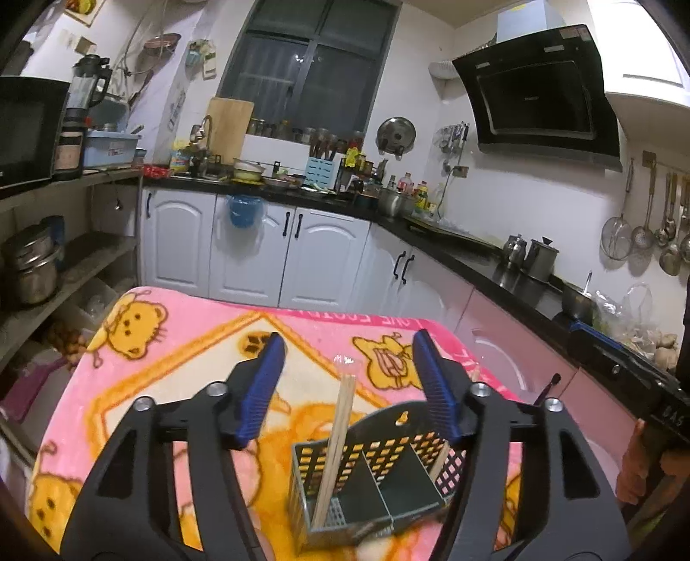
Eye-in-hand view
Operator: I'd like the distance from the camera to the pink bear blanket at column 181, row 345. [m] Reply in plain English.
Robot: Maybe 0.377 meters.
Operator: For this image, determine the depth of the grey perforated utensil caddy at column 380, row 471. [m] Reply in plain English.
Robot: It's about 0.214 meters away.
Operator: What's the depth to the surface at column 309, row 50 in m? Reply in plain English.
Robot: Estimated at 1.479 meters.
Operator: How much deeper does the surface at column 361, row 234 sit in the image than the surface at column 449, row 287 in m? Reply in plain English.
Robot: Close to 0.629 meters.
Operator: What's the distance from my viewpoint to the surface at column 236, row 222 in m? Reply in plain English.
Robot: Its depth is about 1.168 meters.
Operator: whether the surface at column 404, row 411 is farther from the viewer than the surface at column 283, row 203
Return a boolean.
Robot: False
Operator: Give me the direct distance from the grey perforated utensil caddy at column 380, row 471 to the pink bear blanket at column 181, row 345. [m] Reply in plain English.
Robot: It comes to 0.360 meters.
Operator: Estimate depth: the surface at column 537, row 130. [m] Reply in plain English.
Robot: 0.847 meters or so.
